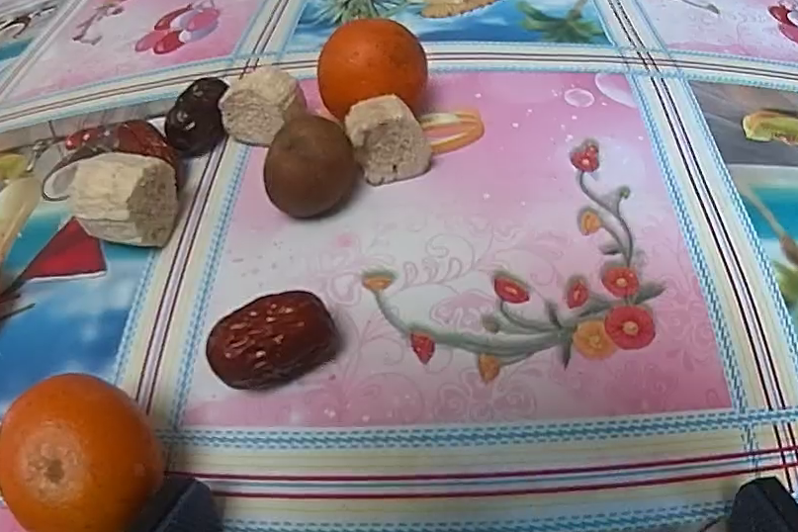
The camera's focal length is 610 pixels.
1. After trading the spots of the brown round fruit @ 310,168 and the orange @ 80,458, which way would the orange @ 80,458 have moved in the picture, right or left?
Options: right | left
right
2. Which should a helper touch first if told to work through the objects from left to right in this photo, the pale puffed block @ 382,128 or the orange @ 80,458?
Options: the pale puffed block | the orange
the orange
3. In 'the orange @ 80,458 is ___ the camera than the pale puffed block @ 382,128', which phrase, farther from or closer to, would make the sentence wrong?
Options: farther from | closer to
farther from
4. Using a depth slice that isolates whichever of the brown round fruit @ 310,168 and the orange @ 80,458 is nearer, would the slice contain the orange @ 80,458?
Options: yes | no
yes
